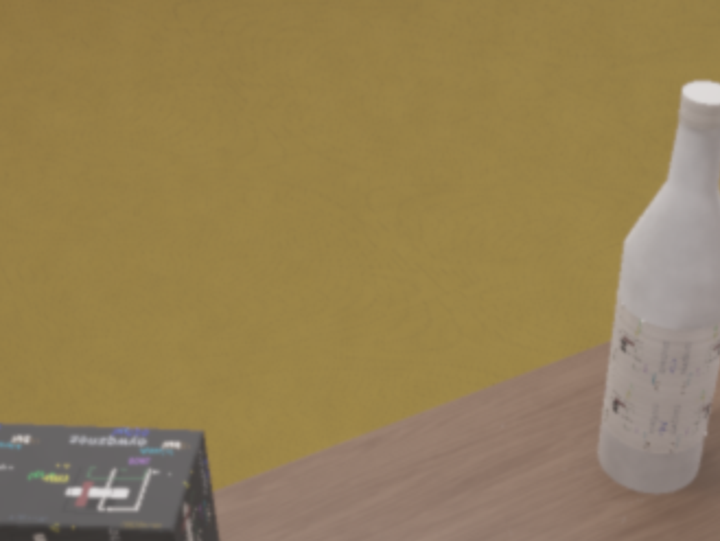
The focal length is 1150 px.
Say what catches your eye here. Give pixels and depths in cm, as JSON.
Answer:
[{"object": "bottle", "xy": [672, 312], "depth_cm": 72.8}]

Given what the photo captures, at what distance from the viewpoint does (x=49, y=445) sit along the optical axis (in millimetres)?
449

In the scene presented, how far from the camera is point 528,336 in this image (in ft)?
7.82

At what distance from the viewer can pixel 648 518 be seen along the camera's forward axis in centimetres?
80.0

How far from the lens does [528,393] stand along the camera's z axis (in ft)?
3.00

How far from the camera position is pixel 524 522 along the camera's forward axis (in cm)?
80.1

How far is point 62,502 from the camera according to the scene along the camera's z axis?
0.42 m
